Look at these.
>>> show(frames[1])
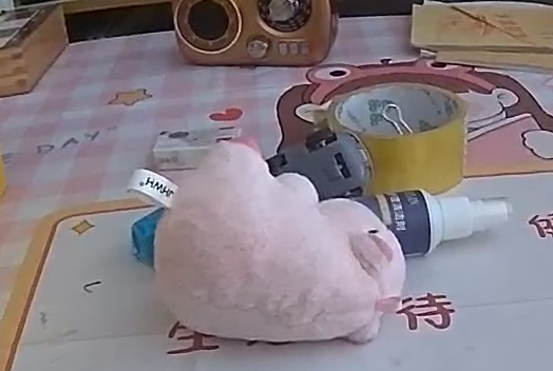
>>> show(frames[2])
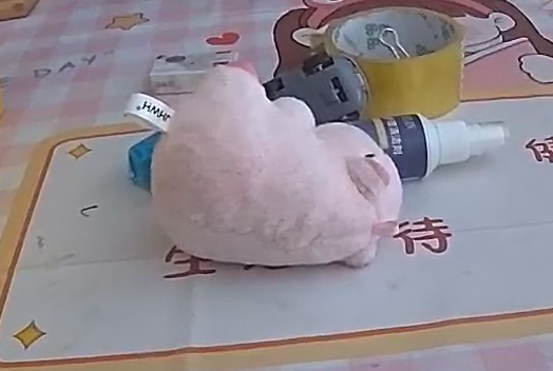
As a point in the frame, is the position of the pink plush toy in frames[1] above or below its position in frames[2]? below
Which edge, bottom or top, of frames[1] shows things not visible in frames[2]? top
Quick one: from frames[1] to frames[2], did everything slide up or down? up
